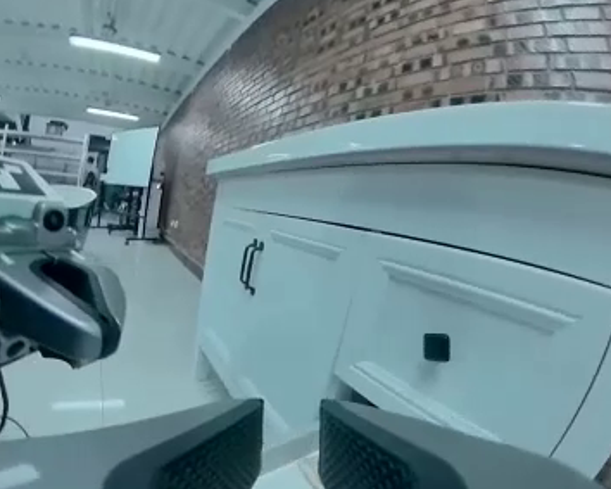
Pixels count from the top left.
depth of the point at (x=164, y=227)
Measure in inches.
Around 140.4 in.
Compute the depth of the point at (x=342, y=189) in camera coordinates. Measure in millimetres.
About 412 mm from the camera.
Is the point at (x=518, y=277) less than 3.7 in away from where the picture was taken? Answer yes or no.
no
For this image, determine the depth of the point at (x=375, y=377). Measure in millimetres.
Maybe 313 mm.
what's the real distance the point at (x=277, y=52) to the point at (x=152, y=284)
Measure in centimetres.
approx 191.7 cm
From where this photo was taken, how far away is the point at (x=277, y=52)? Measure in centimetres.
Roughly 163.8 cm from the viewpoint.
